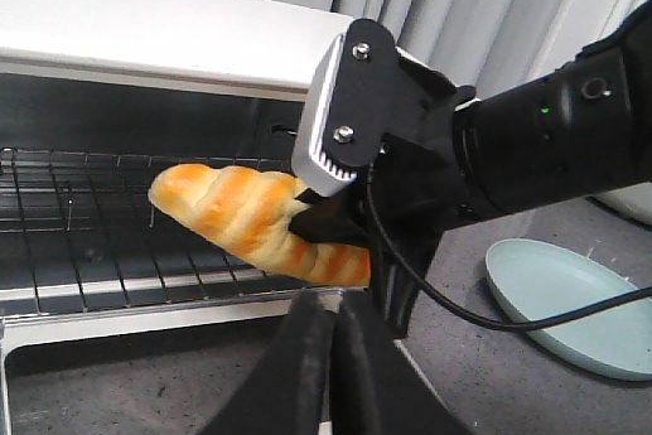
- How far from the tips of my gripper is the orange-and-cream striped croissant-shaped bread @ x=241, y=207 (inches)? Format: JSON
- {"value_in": 9.8}
